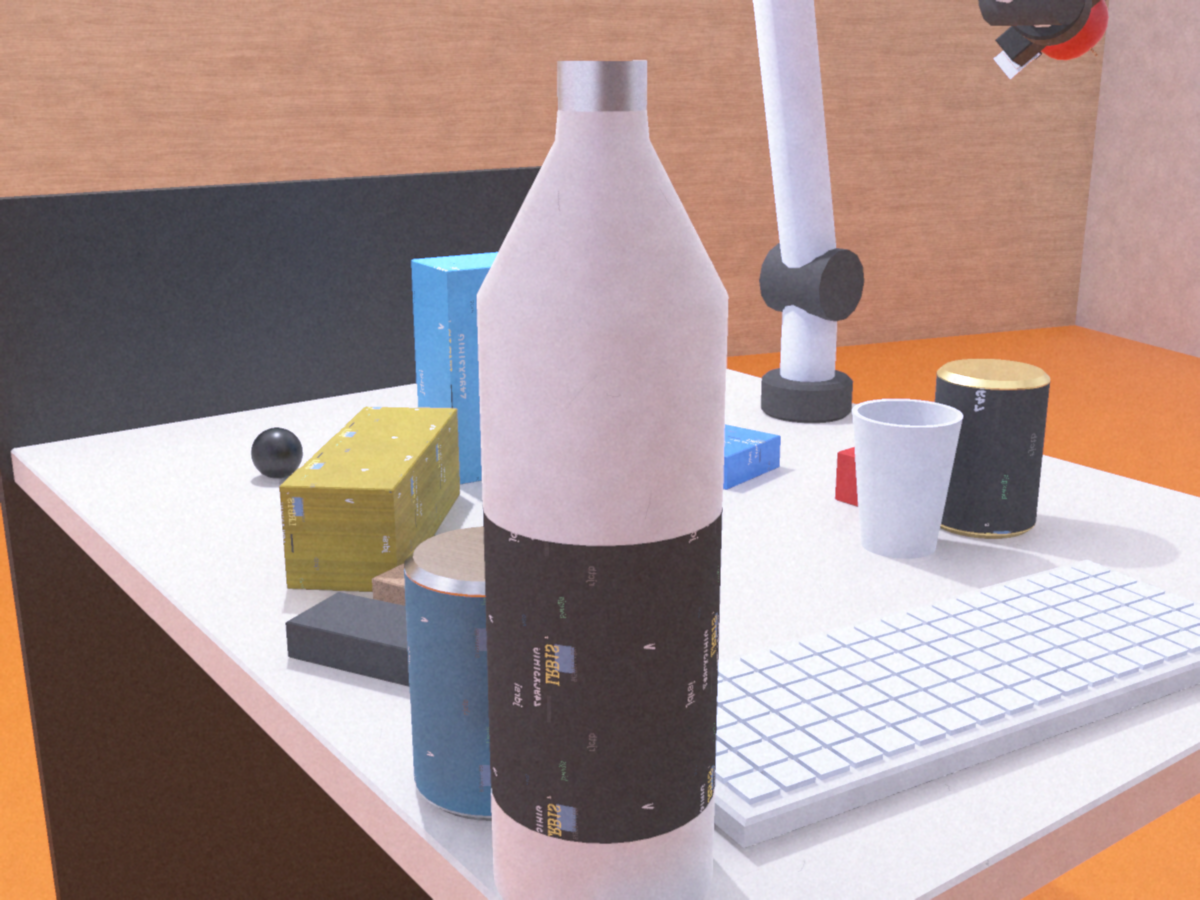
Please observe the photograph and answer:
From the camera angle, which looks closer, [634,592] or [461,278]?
[634,592]

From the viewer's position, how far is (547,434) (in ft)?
1.413

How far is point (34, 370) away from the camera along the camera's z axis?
108.6 centimetres

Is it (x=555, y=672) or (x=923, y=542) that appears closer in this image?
(x=555, y=672)

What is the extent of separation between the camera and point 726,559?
847 mm

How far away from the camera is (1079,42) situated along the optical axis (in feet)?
4.394

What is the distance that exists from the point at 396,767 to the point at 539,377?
25.3 centimetres

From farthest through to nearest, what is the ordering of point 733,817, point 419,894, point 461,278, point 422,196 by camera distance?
point 419,894, point 422,196, point 461,278, point 733,817

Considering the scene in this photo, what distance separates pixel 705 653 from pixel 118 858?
96.1 cm

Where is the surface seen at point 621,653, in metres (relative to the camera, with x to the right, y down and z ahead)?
(0.007, 0.070, 0.449)

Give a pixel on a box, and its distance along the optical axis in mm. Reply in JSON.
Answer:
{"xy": [369, 497], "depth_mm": 777}

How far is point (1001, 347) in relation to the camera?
4314 millimetres

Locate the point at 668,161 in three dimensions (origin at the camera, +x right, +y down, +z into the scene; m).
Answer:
(0.207, -0.870, 3.930)

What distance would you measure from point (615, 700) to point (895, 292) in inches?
160.20

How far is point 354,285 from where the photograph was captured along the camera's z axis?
1242 millimetres

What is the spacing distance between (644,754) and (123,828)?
931 mm

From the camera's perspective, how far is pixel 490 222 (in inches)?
51.81

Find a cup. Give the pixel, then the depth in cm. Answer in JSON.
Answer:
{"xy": [903, 473], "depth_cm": 82.5}

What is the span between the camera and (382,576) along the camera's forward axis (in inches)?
30.17
